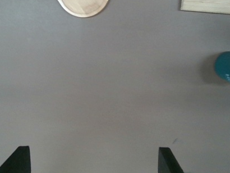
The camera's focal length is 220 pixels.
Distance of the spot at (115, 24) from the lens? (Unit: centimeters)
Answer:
56.1 centimeters, roughly.
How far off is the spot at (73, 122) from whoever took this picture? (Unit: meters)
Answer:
I'd estimate 0.626 meters.
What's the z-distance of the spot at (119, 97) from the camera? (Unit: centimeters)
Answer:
Close to 60.6 centimeters.
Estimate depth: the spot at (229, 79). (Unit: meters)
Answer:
Around 0.518 meters.
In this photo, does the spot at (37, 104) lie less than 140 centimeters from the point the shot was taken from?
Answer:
yep
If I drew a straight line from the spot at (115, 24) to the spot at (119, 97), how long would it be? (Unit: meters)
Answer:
Approximately 0.197 meters.
